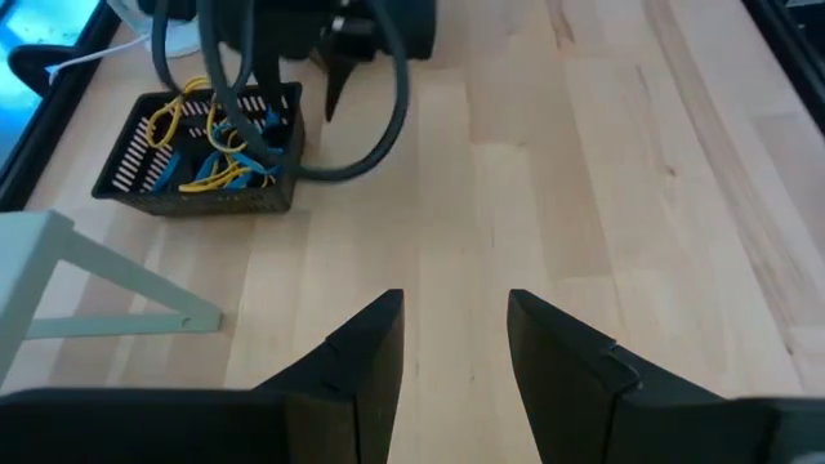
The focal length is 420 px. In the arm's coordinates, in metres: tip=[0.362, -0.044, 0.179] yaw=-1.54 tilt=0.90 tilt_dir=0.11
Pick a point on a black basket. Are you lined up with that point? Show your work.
Black basket: at (135, 163)
Going straight down, the gripper lands at: (464, 415)
Offset right in the picture ≈ -0.272 m
Offset up in the picture ≈ 0.201 m
Picture right, in the arm's axes = (cos(yaw), sin(yaw)) = (cos(-1.54), sin(-1.54)) = (0.031, -1.000)
Picture up, in the arm's axes = (-sin(yaw), cos(yaw)) = (1.000, 0.031)
Move = offset right · picture right + offset up · picture up = -0.272 · (0.031, -1.000) + 0.201 · (1.000, 0.031) = (0.193, 0.278) m
Goal = tip + move = (0.362, -0.044) + (0.193, 0.278) = (0.555, 0.234) m
Length of the move = √(0.193² + 0.278²) = 0.338 m
Lined up (within 0.02 m)? 0.338 ≥ 0.02, so no
